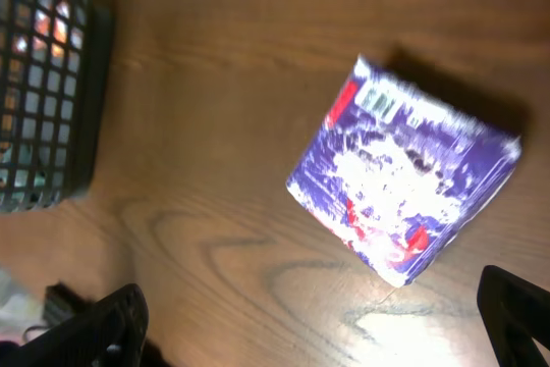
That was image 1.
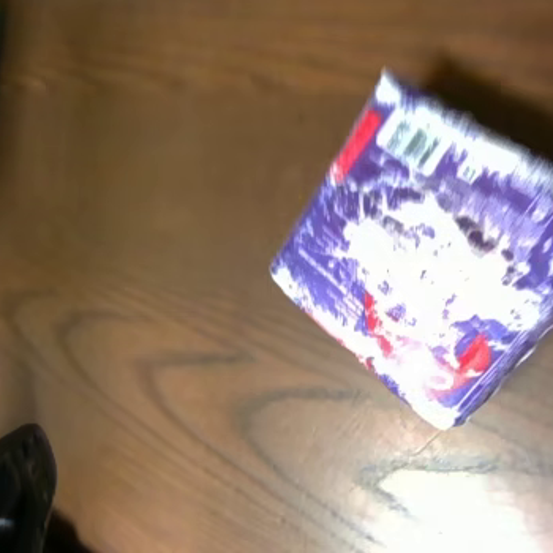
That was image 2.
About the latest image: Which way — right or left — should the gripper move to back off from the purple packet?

left

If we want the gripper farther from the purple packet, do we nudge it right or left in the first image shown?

left

